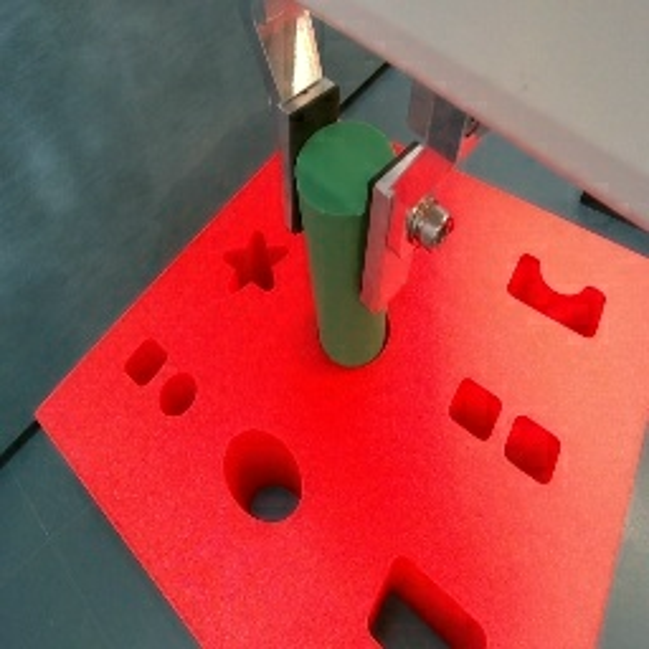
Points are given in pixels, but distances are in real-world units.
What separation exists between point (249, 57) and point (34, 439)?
26.3 centimetres

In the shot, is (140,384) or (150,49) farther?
(150,49)

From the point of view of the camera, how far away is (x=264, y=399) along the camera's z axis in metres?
0.18

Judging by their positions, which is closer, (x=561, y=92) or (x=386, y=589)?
(x=561, y=92)

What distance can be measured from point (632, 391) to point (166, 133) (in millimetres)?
301

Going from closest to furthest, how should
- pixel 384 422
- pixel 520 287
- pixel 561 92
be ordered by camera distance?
pixel 561 92 < pixel 384 422 < pixel 520 287

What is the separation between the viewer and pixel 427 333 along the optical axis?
0.19 metres

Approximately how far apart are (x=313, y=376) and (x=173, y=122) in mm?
196

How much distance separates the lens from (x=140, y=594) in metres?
0.20

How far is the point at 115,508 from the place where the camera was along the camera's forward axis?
166mm

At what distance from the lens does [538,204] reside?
30.0 centimetres

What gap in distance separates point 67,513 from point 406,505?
0.19 metres

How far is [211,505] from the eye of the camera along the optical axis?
163mm

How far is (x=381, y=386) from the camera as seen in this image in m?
0.18

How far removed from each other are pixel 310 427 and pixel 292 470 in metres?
0.02

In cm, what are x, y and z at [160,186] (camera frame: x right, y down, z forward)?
(-11.2, -7.6, 28.5)

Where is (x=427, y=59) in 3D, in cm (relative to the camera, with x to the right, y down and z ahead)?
(1.9, -3.5, 7.0)

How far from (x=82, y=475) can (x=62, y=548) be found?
0.199 feet

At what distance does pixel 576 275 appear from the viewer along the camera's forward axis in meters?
0.20

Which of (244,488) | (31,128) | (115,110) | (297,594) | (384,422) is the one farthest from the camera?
(115,110)

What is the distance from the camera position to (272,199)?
0.25 meters

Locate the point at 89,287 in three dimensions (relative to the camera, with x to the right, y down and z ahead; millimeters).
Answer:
(-149, -20, 259)

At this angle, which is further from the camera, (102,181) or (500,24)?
(102,181)
